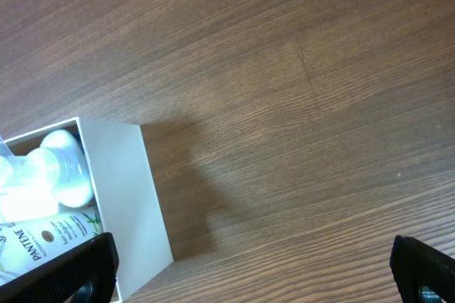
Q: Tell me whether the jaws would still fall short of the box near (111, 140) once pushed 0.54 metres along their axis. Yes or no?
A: No.
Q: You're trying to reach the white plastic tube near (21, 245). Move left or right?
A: left
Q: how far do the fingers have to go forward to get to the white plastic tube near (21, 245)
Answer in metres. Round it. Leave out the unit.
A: 0.10
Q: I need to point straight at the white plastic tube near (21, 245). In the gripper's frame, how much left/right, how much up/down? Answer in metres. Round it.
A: left 0.20 and down 0.10
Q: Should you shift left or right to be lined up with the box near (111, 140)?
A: left
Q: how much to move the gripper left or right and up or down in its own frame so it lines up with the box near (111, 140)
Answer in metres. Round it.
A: left 0.17 and down 0.06
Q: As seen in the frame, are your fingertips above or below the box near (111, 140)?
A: Below.
